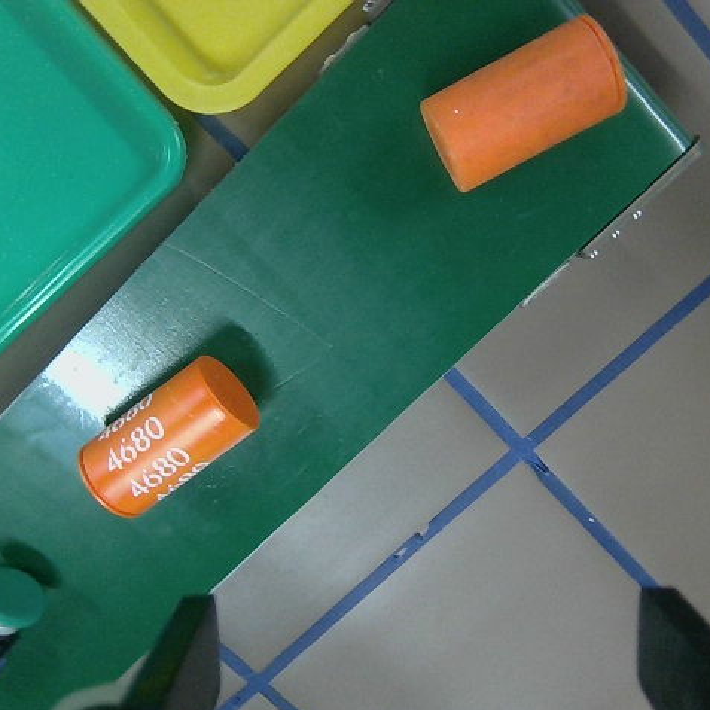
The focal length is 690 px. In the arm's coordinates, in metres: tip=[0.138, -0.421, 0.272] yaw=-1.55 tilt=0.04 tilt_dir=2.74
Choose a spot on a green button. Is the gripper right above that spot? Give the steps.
Green button: pixel (6, 594)
Going straight down, the gripper lands at: (401, 408)
Error right in the image: about -0.219 m
Error up in the image: about -0.100 m
Image right, in the arm's axes = (cos(yaw), sin(yaw)) = (cos(-1.55), sin(-1.55)) = (0.021, -1.000)
Image up, in the arm's axes = (-sin(yaw), cos(yaw)) = (1.000, 0.021)
Move = error right * image right + error up * image up = -0.219 * (0.021, -1.000) + (-0.100) * (1.000, 0.021) = (-0.105, 0.217) m
Target = tip + move = (0.138, -0.421) + (-0.105, 0.217) = (0.033, -0.204) m
Distance to move = sqrt((-0.105)^2 + 0.217^2) = 0.241 m
Lined up (within 0.02 m)? 0.241 >= 0.02, so no
